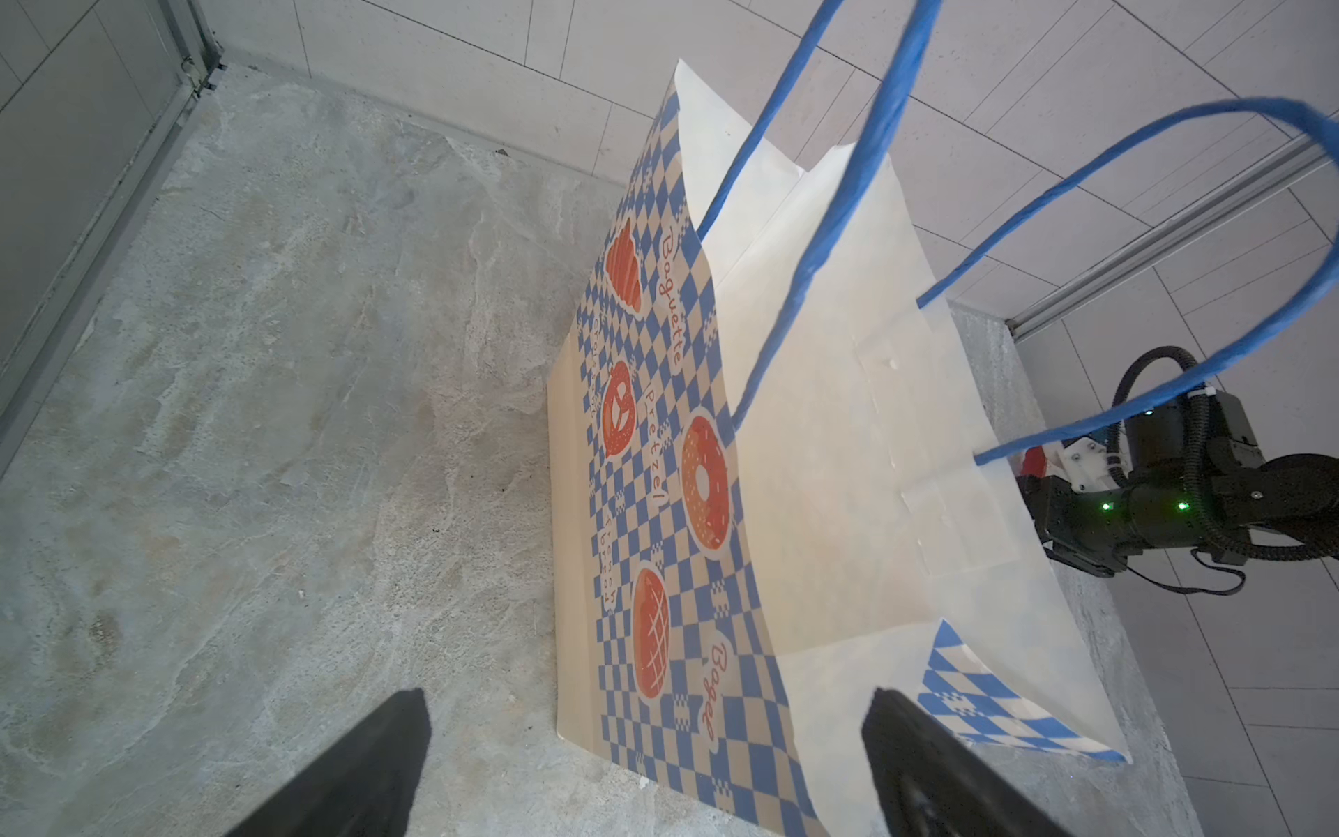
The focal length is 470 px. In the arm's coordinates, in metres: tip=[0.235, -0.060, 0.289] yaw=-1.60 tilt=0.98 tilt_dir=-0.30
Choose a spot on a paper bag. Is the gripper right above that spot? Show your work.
Paper bag: at (755, 602)
Where the gripper would land: (496, 698)
Error right in the image ≈ 0.042 m
Error up in the image ≈ 0.024 m
Image right, in the arm's axes = (cos(yaw), sin(yaw)) = (cos(-1.60), sin(-1.60)) = (-0.029, -1.000)
Image up, in the arm's axes = (-sin(yaw), cos(yaw)) = (1.000, -0.029)
Move = error right * image right + error up * image up = 0.042 * (-0.029, -1.000) + 0.024 * (1.000, -0.029) = (0.023, -0.043) m
New position = tip + move = (0.235, -0.060) + (0.023, -0.043) = (0.258, -0.103) m
Length of the move = sqrt(0.023^2 + (-0.043)^2) = 0.049 m
Lined up (within 0.02 m)? 0.049 >= 0.02, so no
